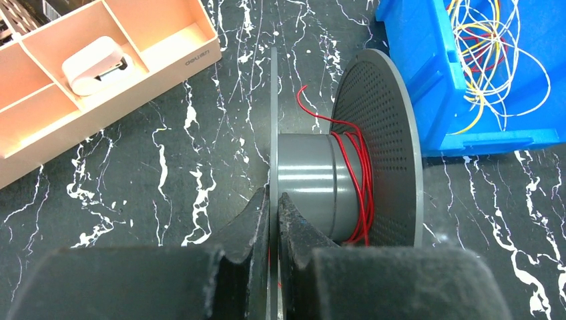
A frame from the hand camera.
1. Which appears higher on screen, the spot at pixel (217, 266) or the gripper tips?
the gripper tips
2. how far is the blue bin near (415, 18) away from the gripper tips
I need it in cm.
26.5
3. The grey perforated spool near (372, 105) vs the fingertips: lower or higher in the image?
higher
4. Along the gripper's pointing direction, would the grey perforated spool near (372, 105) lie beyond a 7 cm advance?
no
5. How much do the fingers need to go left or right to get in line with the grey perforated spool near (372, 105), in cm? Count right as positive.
6.0
